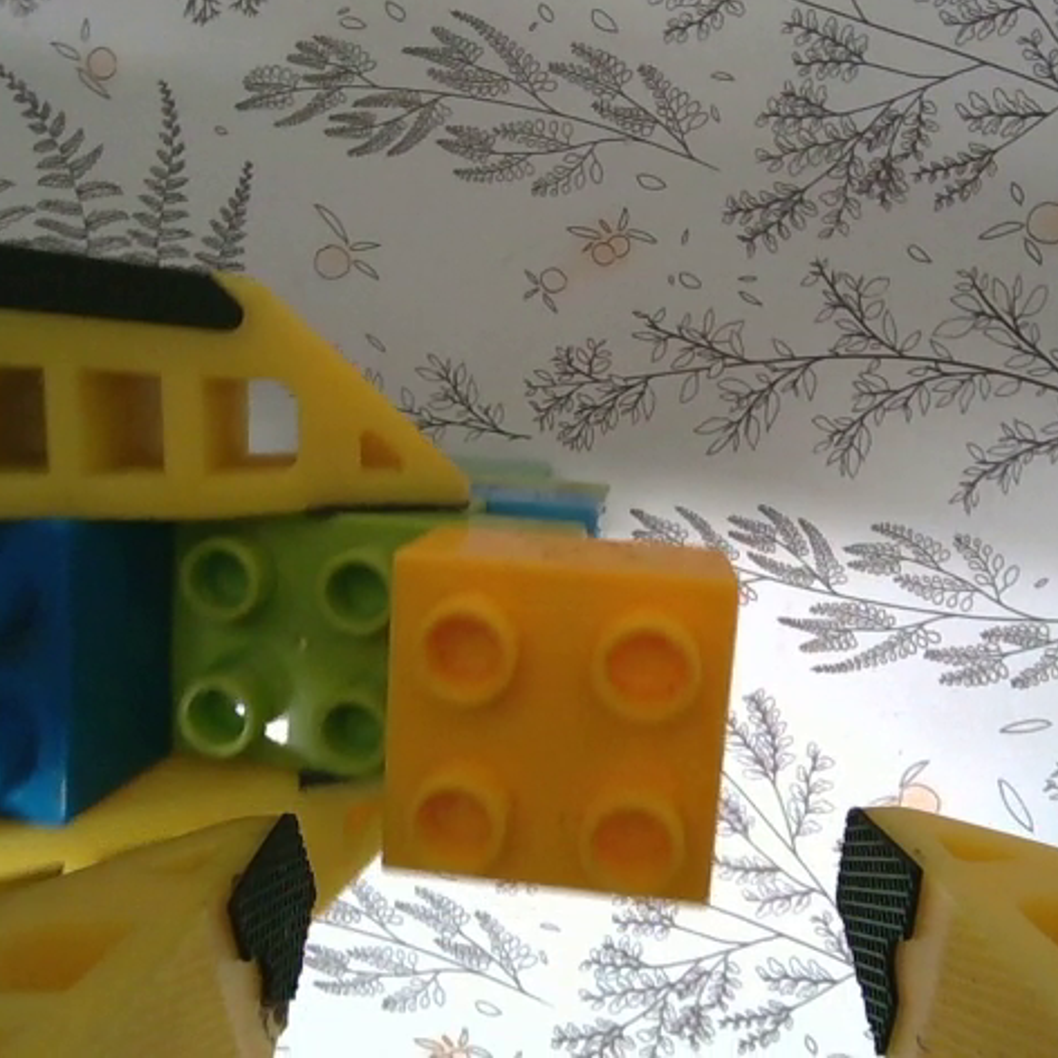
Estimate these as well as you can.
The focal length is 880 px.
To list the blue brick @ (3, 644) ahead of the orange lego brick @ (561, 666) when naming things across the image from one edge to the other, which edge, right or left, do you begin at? left
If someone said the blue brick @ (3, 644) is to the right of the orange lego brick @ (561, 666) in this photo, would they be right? no
